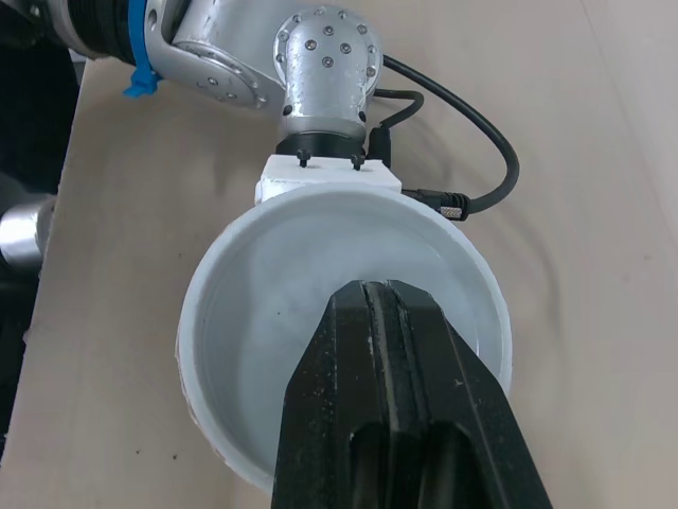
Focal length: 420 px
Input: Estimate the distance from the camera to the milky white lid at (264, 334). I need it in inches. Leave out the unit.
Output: 3.7
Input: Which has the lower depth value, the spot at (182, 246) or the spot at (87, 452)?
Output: spot at (87, 452)
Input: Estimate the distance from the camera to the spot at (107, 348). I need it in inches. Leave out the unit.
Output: 8.4
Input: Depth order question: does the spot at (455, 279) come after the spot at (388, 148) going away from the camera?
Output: no
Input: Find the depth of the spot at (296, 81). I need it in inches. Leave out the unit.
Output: 7.6
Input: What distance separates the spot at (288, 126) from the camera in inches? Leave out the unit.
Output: 7.7
